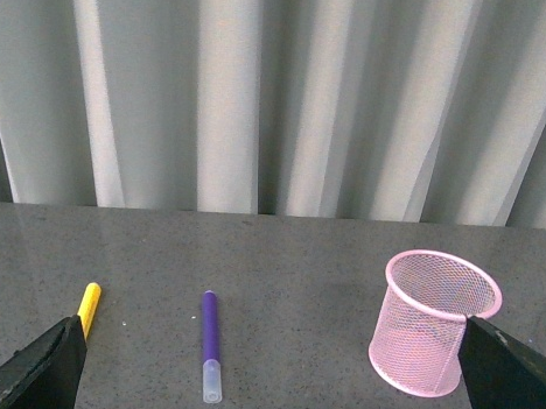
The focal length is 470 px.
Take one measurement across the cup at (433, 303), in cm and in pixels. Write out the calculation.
Actual size ≈ 12.5 cm
Edges: (390, 383), (459, 257)
Apparent size = √((459 - 390)² + (383 - 257)²) = 144 px
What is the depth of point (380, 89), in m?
0.612
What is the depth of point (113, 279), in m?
0.528
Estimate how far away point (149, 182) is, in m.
0.654
